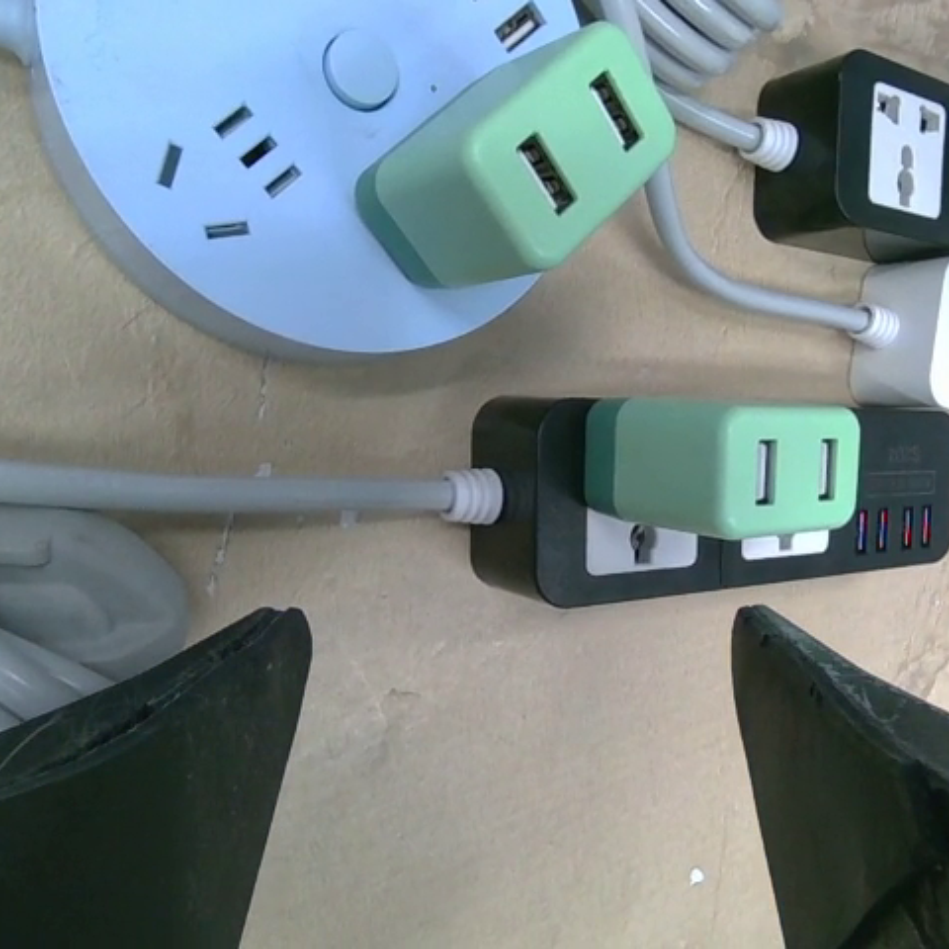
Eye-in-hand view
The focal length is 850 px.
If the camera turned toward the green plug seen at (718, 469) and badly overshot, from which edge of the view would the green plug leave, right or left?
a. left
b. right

a

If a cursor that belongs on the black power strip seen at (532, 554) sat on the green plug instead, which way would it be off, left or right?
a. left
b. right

b

